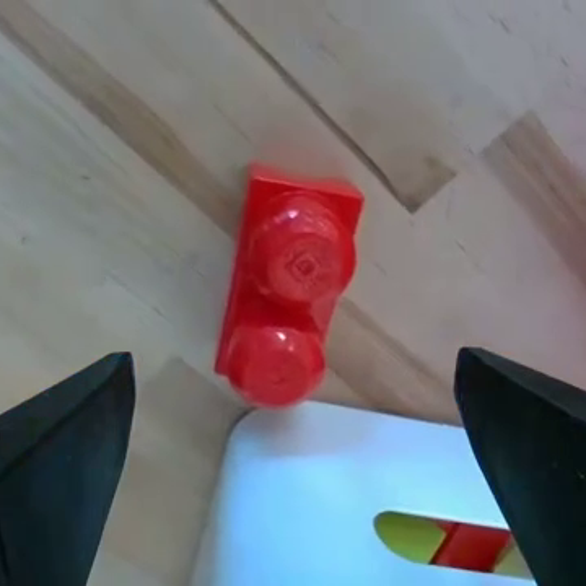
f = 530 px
**What's the range from the camera to the small red brick? Use a full sentence.**
Measured from the camera, the small red brick is 13.6 centimetres away.

**The white tray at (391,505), relative to the gripper: left side or right side? Use a full sentence.**
The side of the gripper that the white tray is on is the right.

**Per the end effector's camera, does it need to go up or down to point at the white tray? Use a full sentence.**
The gripper, to aim squarely at the white tray, must move in the image down.

